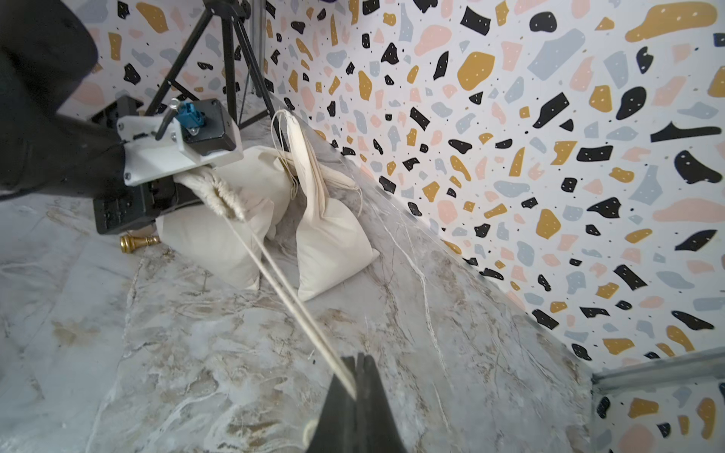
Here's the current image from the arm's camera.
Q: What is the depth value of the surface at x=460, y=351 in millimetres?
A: 499 mm.
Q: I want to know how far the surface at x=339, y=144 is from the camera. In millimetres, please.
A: 746 mm.
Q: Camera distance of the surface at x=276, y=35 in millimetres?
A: 707 mm.
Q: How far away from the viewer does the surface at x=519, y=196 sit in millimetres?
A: 522 mm.
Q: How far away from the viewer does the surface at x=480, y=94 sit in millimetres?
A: 485 mm.
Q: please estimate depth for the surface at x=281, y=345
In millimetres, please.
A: 410 mm.
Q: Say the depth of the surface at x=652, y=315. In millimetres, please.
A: 467 mm.
